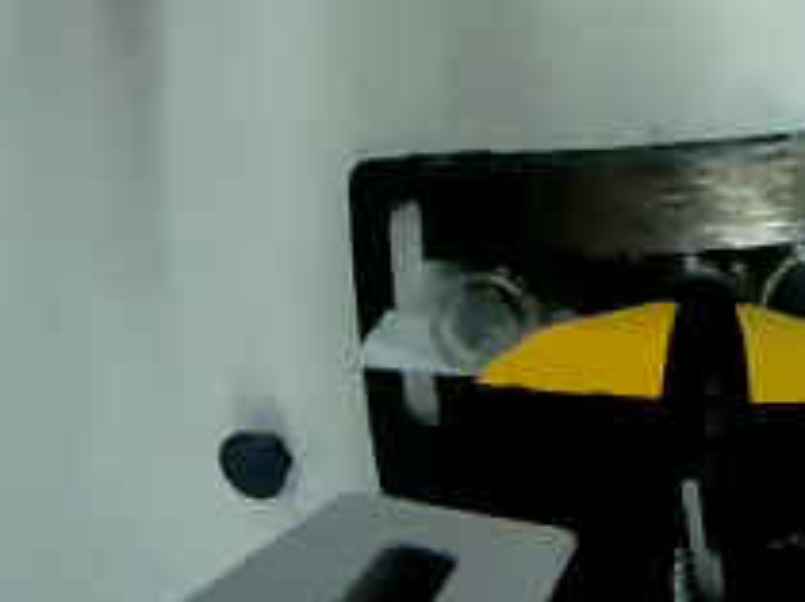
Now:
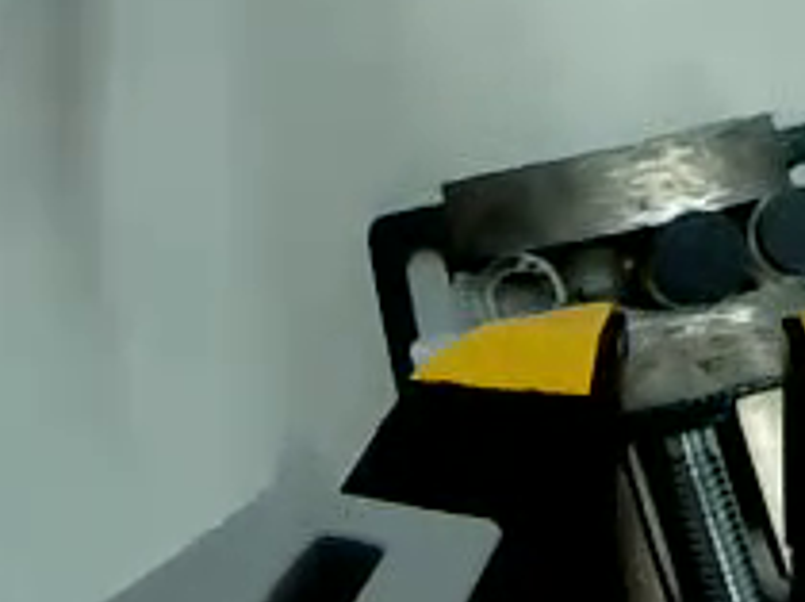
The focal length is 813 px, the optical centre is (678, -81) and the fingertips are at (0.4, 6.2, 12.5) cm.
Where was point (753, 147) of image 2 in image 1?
[795, 175]
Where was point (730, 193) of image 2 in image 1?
[757, 237]
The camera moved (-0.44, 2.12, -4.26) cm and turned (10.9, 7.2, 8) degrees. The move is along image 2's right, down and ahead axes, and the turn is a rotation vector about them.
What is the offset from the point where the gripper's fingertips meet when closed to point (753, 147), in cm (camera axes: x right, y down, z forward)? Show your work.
In image 1: (795, 175)
Lens distortion: small
Without the rotation = (795, 175) rotated by (-10.9, -7.2, -8) degrees = (745, 339)
Shift in y = 339 - 147 = 192 px
Pixels from centre = 339 - (-81) = 420 px
Depth = (focal length * move down - pixels from centre * move ahead) / shift = (813 * 2.12 - 420 * (-4.26)) / 192 = (1723.56 - (-1789.2)) / 192 = 3512.76 / 192 = 18.3 cm
Right of the camera: about 1.7 cm
Down from the camera: about 5.3 cm
From the fingertips = (right, down, depth) - fingertips = (1.7, 5.3, 18.3) - (0.4, 6.2, 12.5) = (1.3, -0.9, 5.8) cm
If I closed now, would that point be between the fingertips? no
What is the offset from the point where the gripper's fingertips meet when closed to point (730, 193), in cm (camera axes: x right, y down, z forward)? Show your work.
In image 1: (757, 237)
Lens distortion: large, but it has little effect on this depth
Without the rotation = (757, 237) rotated by (-10.9, -7.2, -8) degrees = (716, 420)
Shift in y = 420 - 193 = 227 px
Pixels from centre = 420 - (-81) = 501 px
Depth = (focal length * move down - pixels from centre * move ahead) / shift = (813 * 2.12 - 501 * (-4.26)) / 227 = (1723.56 - (-2134.26)) / 227 = 3857.82 / 227 = 17.0 cm
Right of the camera: about 1.1 cm
Down from the camera: about 6.0 cm
From the fingertips = (right, down, depth) - fingertips = (1.1, 6.0, 17.0) - (0.4, 6.2, 12.5) = (0.7, -0.2, 4.5) cm
If I closed now, would that point be between the fingertips? no
